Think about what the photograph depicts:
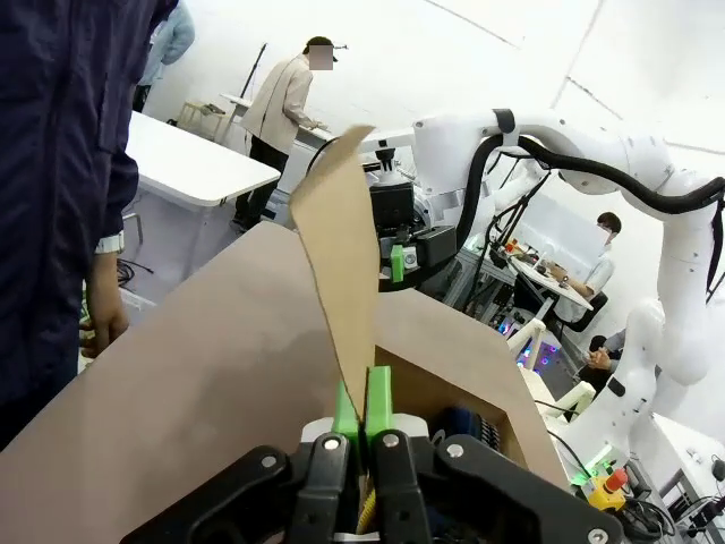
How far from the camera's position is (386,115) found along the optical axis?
373.0 cm

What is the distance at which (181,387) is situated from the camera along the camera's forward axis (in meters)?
0.347

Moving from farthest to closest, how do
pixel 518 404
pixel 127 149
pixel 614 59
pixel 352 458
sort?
pixel 614 59 > pixel 127 149 > pixel 518 404 > pixel 352 458

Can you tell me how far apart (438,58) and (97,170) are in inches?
152.80

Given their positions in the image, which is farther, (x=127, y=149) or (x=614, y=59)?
(x=614, y=59)

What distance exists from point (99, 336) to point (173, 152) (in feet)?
2.240

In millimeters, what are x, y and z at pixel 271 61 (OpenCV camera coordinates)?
(-890, -2105, 3559)

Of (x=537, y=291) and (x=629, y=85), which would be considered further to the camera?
(x=629, y=85)

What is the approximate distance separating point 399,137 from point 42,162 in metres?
0.348

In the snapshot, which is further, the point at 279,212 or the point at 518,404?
the point at 279,212

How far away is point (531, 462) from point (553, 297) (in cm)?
216.2

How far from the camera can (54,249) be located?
26.2 centimetres

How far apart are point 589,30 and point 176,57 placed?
3772 mm

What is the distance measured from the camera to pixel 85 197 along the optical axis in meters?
0.283

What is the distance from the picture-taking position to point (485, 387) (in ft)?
2.085

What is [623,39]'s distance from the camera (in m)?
3.125

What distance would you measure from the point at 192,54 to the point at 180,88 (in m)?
0.380

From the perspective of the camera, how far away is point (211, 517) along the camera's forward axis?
3.11 inches

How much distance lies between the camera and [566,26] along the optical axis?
125.53 inches

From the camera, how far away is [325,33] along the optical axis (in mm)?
3432

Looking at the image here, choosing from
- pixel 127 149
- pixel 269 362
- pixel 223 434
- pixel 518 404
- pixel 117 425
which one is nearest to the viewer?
pixel 117 425

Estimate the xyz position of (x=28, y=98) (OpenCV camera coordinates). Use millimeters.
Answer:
(-212, -114, 179)

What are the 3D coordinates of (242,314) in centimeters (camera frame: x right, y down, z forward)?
(-15.1, 4.6, 50.1)
